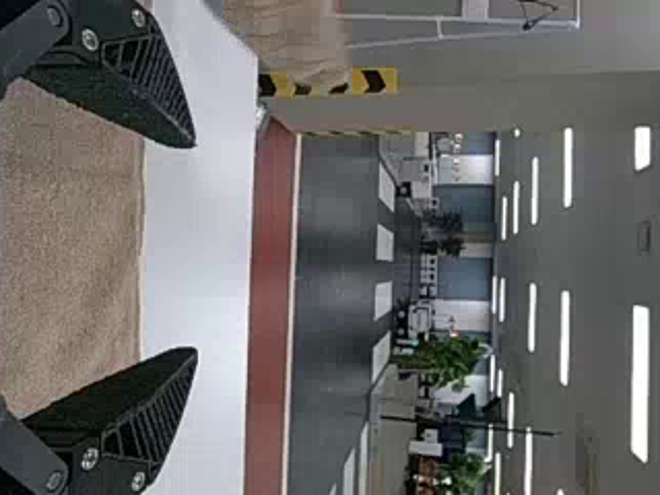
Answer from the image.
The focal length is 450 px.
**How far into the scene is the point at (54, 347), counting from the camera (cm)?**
~30.5 cm

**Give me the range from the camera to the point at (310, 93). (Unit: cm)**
~232.3 cm

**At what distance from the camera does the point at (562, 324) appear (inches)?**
~229.5 in

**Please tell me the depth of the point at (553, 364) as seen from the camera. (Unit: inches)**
~248.4 in

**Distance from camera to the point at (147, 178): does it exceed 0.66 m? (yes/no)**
no

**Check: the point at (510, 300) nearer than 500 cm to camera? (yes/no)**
no

